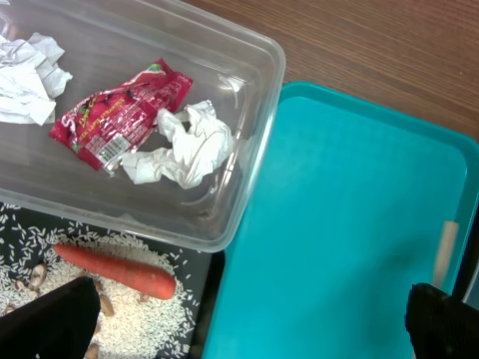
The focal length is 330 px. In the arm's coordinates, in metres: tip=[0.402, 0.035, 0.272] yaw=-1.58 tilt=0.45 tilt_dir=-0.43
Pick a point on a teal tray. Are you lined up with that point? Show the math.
Teal tray: pixel (373, 175)
Where the gripper would land: (205, 197)
Offset right in the image ≈ 0.206 m
Offset up in the image ≈ 0.026 m
Image right, in the arm's axes = (cos(yaw), sin(yaw)) = (cos(-1.58), sin(-1.58)) = (-0.009, -1.000)
Image up, in the arm's axes = (-sin(yaw), cos(yaw)) = (1.000, -0.009)
Move = offset right × image right + offset up × image up = 0.206 × (-0.009, -1.000) + 0.026 × (1.000, -0.009) = (0.024, -0.206) m
Goal = tip + move = (0.402, 0.035) + (0.024, -0.206) = (0.426, -0.171) m
Distance to move = √(0.024² + (-0.206)²) = 0.207 m
Lined up (within 0.02 m)? 0.207 ≥ 0.02, so no
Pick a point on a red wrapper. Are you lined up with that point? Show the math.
Red wrapper: pixel (107, 126)
Where the gripper would land: (205, 197)
Offset right in the image ≈ -0.098 m
Offset up in the image ≈ 0.075 m
Image right, in the arm's axes = (cos(yaw), sin(yaw)) = (cos(-1.58), sin(-1.58)) = (-0.009, -1.000)
Image up, in the arm's axes = (-sin(yaw), cos(yaw)) = (1.000, -0.009)
Move = offset right × image right + offset up × image up = -0.098 × (-0.009, -1.000) + 0.075 × (1.000, -0.009) = (0.076, 0.097) m
Goal = tip + move = (0.402, 0.035) + (0.076, 0.097) = (0.478, 0.132) m
Distance to move = √(0.076² + 0.097²) = 0.123 m
Lined up (within 0.02 m)? 0.123 ≥ 0.02, so no
